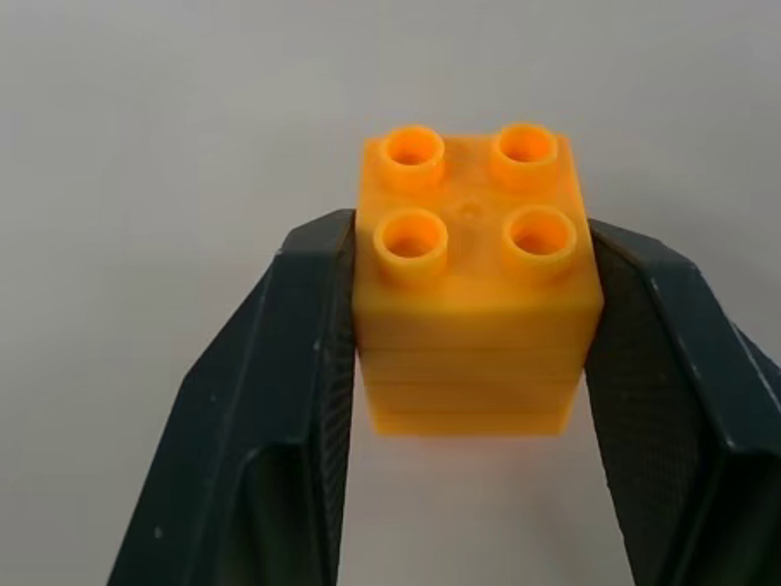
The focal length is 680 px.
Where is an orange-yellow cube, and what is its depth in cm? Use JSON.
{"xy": [471, 281], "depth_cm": 8.4}
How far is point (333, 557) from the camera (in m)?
0.069
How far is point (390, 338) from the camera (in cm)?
8.5
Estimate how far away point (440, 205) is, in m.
0.093
